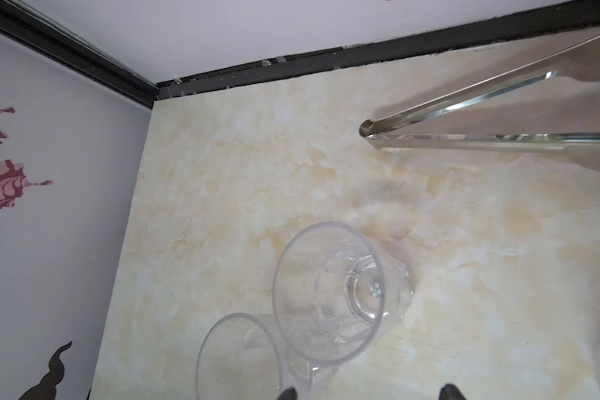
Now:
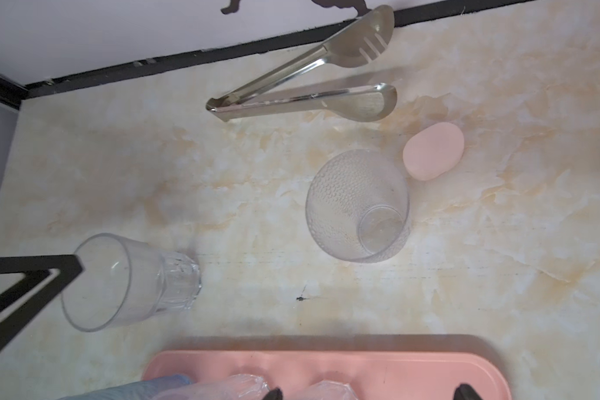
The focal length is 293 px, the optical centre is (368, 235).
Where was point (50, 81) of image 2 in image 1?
[178, 80]
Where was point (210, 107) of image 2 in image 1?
[365, 131]
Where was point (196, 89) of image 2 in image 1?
[339, 100]
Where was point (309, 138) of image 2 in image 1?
[507, 188]
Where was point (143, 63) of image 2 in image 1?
[273, 61]
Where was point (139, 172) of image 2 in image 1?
[268, 200]
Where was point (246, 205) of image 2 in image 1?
[403, 270]
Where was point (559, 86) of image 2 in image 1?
out of view
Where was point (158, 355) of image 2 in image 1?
out of view
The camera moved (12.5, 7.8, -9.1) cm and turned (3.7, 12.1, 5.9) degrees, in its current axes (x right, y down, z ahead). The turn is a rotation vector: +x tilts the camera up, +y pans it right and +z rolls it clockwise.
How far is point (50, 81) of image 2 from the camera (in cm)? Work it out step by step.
Match in image 1: (178, 80)
Lens distortion: small, but non-square pixels can throw off triangulation
Depth by eye ≈ 50.1 cm
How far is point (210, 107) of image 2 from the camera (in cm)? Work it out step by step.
Match in image 1: (365, 131)
Lens distortion: small, but non-square pixels can throw off triangulation
Depth by eye ≈ 35.3 cm
